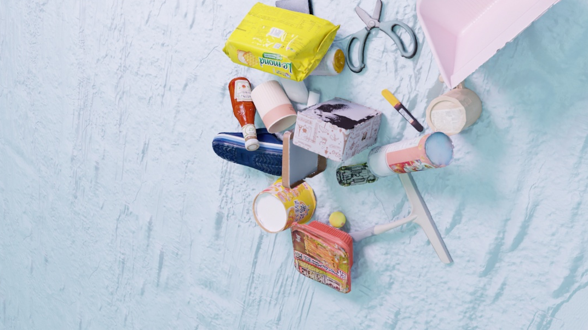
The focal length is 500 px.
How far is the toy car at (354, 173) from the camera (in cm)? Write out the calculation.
Opposite edges: (338, 182), (377, 177)
True span across the view ~ 9.3 cm
Span in pixels = sqrt((377 - 338)**2 + (182 - 177)**2) = 39 px
Distance = focal length * true span / span in pixels = 500 * 9.3 / 39 = 119.2 cm
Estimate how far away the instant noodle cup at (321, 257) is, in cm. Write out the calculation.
Opposite edges: (292, 226), (349, 291)
True span across the view ~ 21.4 cm
Span in pixels = sqrt((349 - 292)**2 + (291 - 226)**2) = 86 px
Distance = focal length * true span / span in pixels = 500 * 21.4 / 86 = 124.4 cm
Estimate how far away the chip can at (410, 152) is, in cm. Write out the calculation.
Opposite edges: (367, 162), (453, 147)
True span across the view ~ 17.7 cm
Span in pixels = sqrt((453 - 367)**2 + (162 - 147)**2) = 87 px
Distance = focal length * true span / span in pixels = 500 * 17.7 / 87 = 101.7 cm
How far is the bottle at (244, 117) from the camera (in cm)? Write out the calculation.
Opposite edges: (237, 77), (252, 151)
True span across the view ~ 18.8 cm
Span in pixels = sqrt((252 - 237)**2 + (151 - 77)**2) = 76 px
Distance = focal length * true span / span in pixels = 500 * 18.8 / 76 = 123.7 cm
